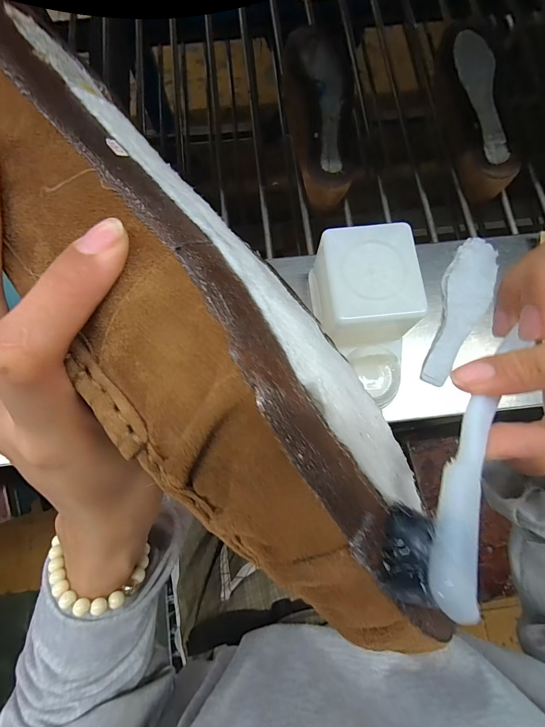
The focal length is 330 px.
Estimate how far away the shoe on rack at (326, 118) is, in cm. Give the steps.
Endpoints: (311, 26), (331, 209)
Real size ≈ 28.2 cm
Size in pixels = √((331 − 311)² + (209 − 26)²) = 184 px
Distance from the camera = focal length × real size / size in pixels = 330 × 28.2 / 184 = 50.6 cm
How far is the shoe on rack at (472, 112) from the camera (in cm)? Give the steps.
Endpoints: (453, 22), (493, 199)
Real size ≈ 28.4 cm
Size in pixels = √((493 − 453)² + (199 − 22)²) = 181 px
Distance from the camera = focal length × real size / size in pixels = 330 × 28.4 / 181 = 51.8 cm
